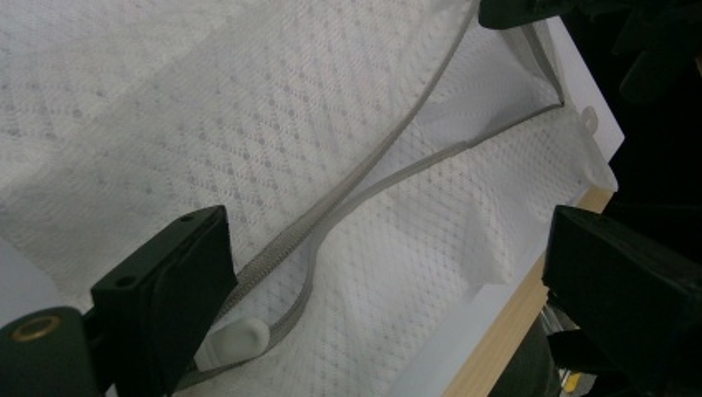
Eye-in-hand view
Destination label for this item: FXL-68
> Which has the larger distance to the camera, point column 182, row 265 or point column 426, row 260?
Point column 426, row 260.
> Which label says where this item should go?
The item should go to FXL-68.
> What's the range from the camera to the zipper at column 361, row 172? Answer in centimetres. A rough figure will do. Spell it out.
Twenty centimetres.
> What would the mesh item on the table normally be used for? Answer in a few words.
Holding clothes in the wash
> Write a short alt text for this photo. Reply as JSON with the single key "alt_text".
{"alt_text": "A white mesh bag with grey edging lying open on a white table, seen between dark gripper fingers"}
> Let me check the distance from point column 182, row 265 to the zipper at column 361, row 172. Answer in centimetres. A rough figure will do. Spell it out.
Fourteen centimetres.
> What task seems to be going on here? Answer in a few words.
Handling a zippered fabric item
